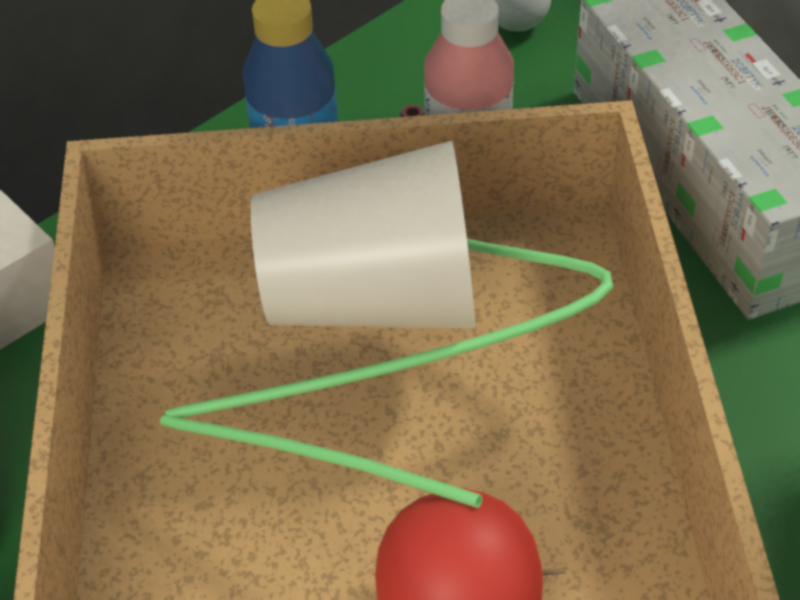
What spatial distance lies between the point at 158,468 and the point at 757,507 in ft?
0.946

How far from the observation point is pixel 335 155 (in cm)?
75.0

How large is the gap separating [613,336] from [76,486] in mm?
282

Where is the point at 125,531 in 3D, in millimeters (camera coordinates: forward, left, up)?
(661, 129, -109)

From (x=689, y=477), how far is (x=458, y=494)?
0.130 metres

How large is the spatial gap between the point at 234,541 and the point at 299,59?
248 millimetres

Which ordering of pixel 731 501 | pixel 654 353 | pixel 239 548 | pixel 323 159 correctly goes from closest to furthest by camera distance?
1. pixel 731 501
2. pixel 239 548
3. pixel 654 353
4. pixel 323 159

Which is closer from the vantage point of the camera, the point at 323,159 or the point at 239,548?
the point at 239,548

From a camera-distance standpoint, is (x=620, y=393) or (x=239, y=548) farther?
(x=620, y=393)

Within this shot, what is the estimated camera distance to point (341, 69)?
890 millimetres

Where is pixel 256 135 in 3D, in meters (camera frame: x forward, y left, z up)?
(0.737, 0.075, 0.087)

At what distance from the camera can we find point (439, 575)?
560 millimetres

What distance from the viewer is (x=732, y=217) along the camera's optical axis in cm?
72.3

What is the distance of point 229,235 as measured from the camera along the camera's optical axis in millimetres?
788

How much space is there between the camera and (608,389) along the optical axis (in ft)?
2.328

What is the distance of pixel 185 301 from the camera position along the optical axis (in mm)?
757

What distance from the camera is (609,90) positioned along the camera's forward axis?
81.8cm

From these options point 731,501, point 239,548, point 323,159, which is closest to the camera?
point 731,501

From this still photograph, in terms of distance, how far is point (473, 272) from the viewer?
766 millimetres

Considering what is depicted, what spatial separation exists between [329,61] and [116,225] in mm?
150

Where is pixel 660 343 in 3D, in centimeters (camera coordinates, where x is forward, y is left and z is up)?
(68.8, -12.8, -2.1)

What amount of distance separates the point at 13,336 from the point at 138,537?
150 millimetres

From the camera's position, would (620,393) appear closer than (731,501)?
No
